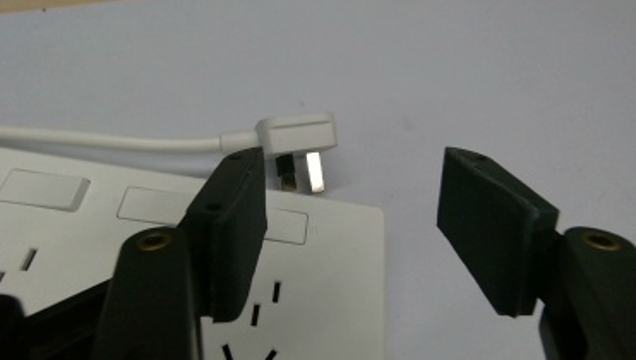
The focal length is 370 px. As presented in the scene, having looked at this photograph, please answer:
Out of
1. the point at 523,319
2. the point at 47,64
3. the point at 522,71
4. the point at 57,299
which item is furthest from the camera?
the point at 522,71

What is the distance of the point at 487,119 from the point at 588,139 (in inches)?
2.77

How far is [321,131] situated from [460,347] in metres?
0.114

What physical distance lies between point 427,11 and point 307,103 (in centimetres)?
13.1

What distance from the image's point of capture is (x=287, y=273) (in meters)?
0.144

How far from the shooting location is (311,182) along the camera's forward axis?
7.01 inches

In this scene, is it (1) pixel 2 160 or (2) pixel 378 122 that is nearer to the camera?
(1) pixel 2 160

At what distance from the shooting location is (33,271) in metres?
0.133

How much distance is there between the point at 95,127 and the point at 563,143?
0.270 metres

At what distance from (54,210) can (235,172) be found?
0.313 ft

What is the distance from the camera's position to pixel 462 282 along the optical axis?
0.177 meters

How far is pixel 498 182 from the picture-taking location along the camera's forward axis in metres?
0.084

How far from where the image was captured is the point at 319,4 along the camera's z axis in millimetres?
257

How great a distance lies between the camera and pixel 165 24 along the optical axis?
229 mm

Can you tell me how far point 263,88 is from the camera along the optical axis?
21.6 centimetres

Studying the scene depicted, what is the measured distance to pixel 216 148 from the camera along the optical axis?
17.2 centimetres

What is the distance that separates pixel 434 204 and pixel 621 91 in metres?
0.189

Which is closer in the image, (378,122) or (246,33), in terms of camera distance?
(378,122)

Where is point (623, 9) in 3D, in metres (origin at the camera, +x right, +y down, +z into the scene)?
(0.266, -0.149, 0.313)

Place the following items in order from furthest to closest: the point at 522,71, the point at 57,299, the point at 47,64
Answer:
the point at 522,71 → the point at 47,64 → the point at 57,299

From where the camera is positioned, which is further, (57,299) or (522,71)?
(522,71)

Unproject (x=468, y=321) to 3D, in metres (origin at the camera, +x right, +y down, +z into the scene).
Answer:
(0.069, 0.065, 0.169)

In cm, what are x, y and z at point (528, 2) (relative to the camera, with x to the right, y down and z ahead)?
(17.3, -14.5, 29.5)
